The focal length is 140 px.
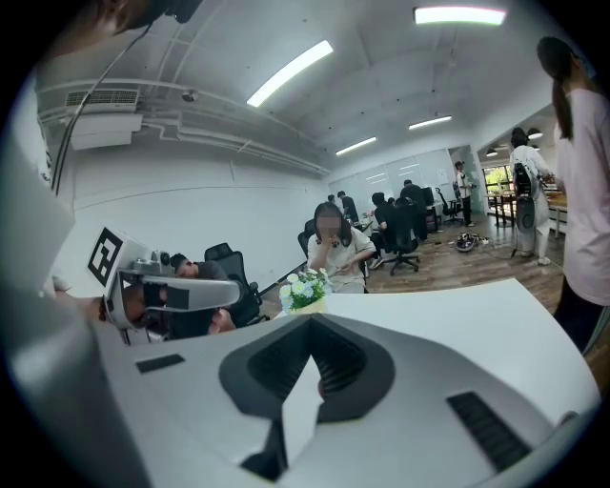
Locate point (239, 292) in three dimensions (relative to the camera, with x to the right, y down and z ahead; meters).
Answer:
(-0.068, 0.048, 0.131)

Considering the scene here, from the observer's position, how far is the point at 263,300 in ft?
7.82

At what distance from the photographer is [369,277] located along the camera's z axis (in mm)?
2186

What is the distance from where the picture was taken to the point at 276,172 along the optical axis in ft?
11.04

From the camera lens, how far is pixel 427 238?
294.2 cm

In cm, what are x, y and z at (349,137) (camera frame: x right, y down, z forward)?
(142.5, -365.8, 423.2)

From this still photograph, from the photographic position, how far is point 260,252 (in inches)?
108.50

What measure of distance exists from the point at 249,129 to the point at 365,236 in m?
3.38

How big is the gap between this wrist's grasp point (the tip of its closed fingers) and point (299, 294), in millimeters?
306

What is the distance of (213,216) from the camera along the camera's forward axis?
6.911ft

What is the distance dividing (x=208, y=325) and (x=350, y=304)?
1.600 ft

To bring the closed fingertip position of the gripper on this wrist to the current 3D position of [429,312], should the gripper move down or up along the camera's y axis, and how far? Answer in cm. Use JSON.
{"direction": "down", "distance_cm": 15.2}

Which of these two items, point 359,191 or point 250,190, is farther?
point 359,191

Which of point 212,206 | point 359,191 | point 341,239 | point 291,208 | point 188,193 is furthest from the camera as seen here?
point 359,191

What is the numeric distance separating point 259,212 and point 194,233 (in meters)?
1.32

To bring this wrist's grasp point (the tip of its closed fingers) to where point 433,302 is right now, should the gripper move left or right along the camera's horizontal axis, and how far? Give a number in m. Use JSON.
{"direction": "right", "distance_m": 0.406}

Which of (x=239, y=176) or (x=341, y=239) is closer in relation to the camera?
(x=341, y=239)

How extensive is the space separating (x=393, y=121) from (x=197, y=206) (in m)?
5.83

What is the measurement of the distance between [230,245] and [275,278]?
118.5 centimetres

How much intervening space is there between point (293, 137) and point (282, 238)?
285.4 centimetres

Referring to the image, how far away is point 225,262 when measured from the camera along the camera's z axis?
1550 mm

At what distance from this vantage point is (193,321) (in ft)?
0.38

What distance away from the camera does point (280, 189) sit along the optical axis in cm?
340.3

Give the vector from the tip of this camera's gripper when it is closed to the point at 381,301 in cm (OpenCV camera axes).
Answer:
(27.2, 15.7, 35.9)

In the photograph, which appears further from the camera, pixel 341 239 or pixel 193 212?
pixel 193 212

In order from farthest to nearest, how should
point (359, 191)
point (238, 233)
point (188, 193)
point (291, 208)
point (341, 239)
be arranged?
point (359, 191)
point (291, 208)
point (238, 233)
point (188, 193)
point (341, 239)

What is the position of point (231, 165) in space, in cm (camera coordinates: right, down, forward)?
(-149.3, -151.7, 240.6)
